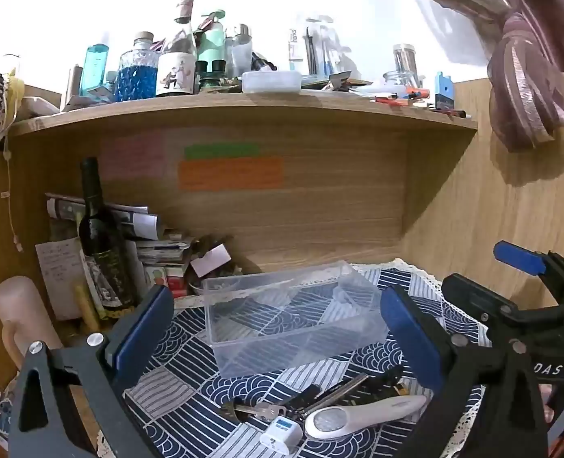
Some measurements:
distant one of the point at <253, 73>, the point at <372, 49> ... point at <372, 49>
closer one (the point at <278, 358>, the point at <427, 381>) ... point at <427, 381>
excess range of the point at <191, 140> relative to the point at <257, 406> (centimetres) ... 19.8
